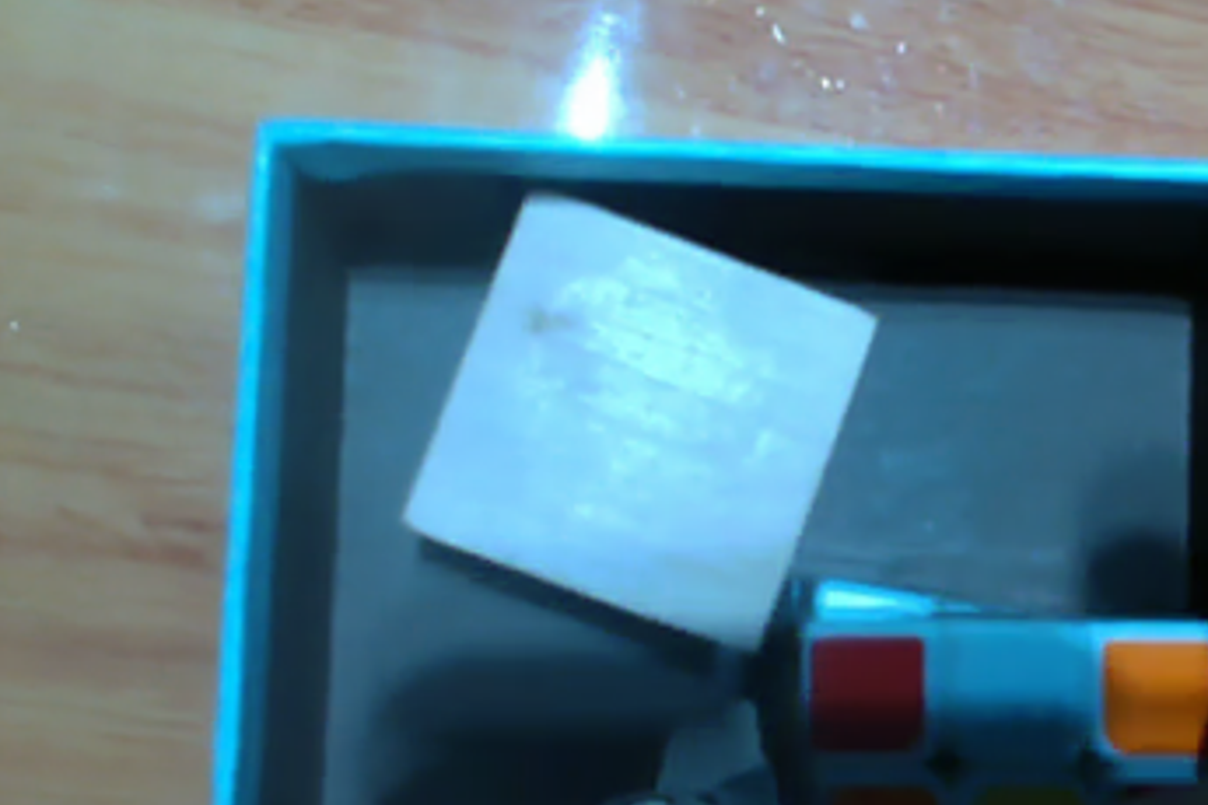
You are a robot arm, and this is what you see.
**Question:** Tell me the width of the plain pale cube in the real world. Use centimeters. Digits only.
**Answer:** 4.8

**Question:** Depth reading at the plain pale cube? Use centimeters. Digits only.
**Answer:** 20.3

